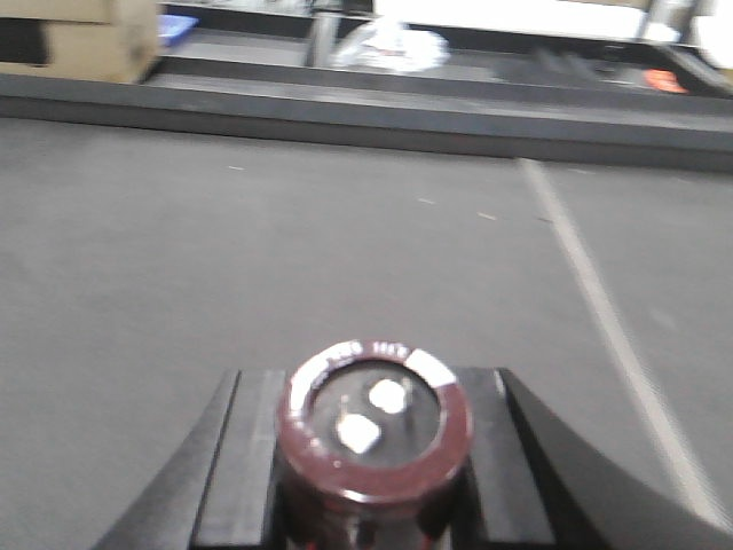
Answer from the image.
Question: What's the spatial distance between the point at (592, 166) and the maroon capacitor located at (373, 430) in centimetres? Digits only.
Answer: 100.2

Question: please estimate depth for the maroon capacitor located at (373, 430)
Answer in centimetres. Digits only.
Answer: 9.0

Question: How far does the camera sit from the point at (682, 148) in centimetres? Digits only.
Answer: 97.8

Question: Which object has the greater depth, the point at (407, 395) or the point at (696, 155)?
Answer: point at (696, 155)

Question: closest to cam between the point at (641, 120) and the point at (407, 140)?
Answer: point at (407, 140)

